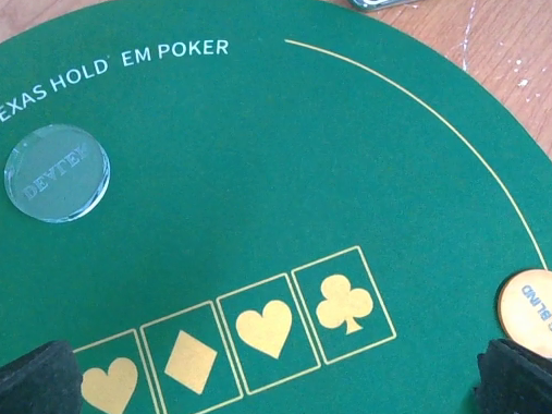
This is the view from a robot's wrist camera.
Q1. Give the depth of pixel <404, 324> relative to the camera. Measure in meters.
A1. 0.239 metres

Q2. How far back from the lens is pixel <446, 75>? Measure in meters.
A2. 0.280 metres

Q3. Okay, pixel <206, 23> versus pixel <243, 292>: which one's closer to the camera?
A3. pixel <243, 292>

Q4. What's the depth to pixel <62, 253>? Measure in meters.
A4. 0.247 metres

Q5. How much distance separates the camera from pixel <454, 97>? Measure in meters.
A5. 0.276 metres

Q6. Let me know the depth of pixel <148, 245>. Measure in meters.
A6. 0.249 metres

